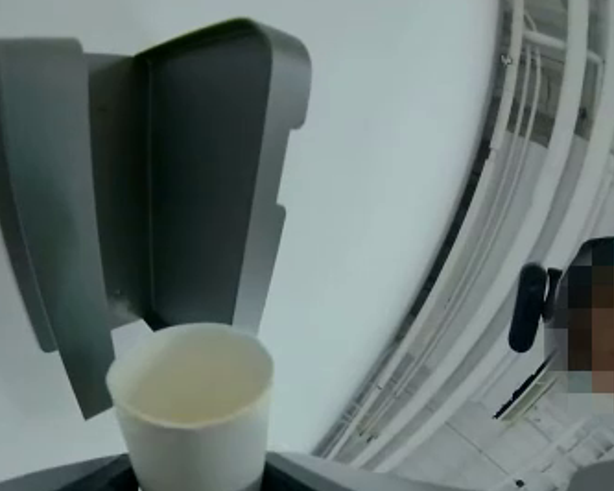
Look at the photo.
Which is nearest the camera out of the spot at pixel (340,87) and the spot at pixel (377,351)?
Answer:
The spot at pixel (340,87) is the nearer one.
Which is nearest the camera out of the spot at pixel (323,227) and the spot at pixel (63,421)?
Answer:
The spot at pixel (63,421) is the nearer one.
Which is nearest the camera out of the spot at pixel (161,344) and the spot at pixel (126,69)?
Answer:
The spot at pixel (161,344) is the nearer one.
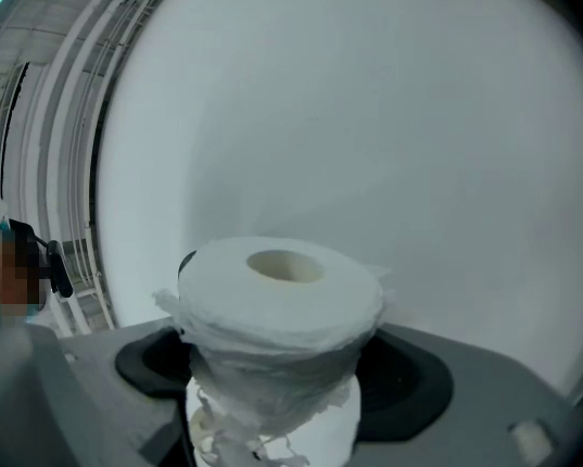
Which is nearest the camera out of the spot at pixel (283,231) and the spot at pixel (187,215)?
Answer:
The spot at pixel (283,231) is the nearer one.
Which is nearest the camera out of the spot at pixel (331,243) and the spot at pixel (197,186)?
Answer:
The spot at pixel (331,243) is the nearer one.
Which is nearest the camera out of the spot at pixel (368,247) and the spot at pixel (180,99)?
Answer:
The spot at pixel (368,247) is the nearer one.
